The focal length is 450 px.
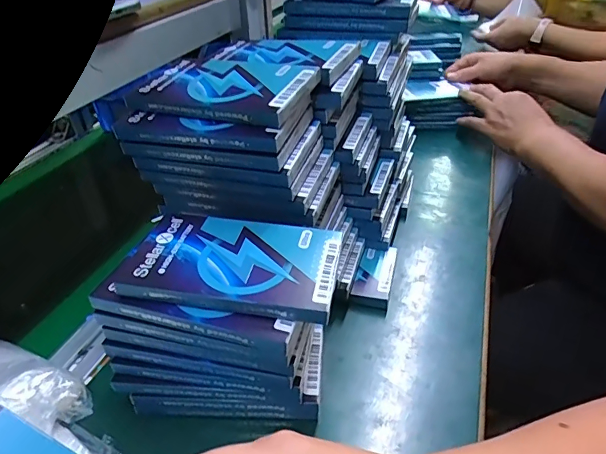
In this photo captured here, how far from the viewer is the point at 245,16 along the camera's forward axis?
21.50 inches

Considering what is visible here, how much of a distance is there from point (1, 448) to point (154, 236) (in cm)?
17.0

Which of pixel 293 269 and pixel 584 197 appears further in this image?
pixel 584 197

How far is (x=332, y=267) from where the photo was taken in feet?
0.96

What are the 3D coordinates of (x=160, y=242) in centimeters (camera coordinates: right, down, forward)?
(-9.7, 1.1, 31.1)

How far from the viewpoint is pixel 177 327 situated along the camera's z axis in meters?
0.28

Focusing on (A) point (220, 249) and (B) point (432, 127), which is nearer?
(A) point (220, 249)

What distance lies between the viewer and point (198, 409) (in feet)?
1.07

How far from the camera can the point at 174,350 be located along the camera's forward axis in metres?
0.30

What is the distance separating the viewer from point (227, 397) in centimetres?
31.5

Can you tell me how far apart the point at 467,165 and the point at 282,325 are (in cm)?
48.1

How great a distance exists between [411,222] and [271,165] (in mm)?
260

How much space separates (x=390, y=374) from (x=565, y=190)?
1.057 ft

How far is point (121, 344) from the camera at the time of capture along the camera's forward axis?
30.9 cm

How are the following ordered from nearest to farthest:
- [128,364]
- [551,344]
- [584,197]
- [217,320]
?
[217,320] → [128,364] → [584,197] → [551,344]

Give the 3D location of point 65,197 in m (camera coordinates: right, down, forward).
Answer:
(-0.420, -0.053, 0.803)

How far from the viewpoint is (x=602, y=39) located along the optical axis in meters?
0.91

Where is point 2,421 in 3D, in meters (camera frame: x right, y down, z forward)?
(-0.110, 0.071, 0.167)

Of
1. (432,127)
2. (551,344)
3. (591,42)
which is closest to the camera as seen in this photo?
(551,344)

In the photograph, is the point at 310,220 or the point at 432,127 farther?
the point at 432,127

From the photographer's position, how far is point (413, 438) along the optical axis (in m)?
0.32

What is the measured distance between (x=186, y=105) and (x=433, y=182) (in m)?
0.37

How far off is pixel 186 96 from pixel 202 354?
0.18 meters
